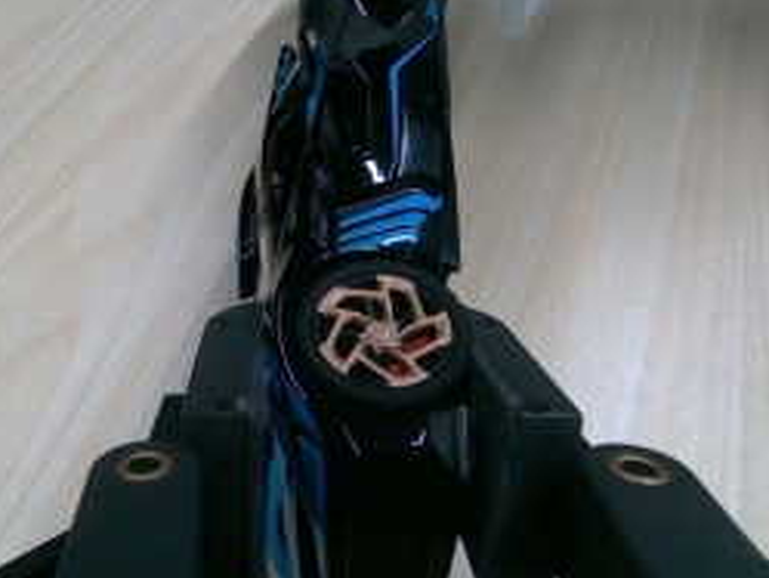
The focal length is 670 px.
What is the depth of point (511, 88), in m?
0.209
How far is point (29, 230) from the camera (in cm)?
18.3
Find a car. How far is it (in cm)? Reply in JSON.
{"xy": [347, 227], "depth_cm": 8.7}
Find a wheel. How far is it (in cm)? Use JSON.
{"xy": [378, 319], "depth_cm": 8.0}
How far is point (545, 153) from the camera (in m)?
0.193
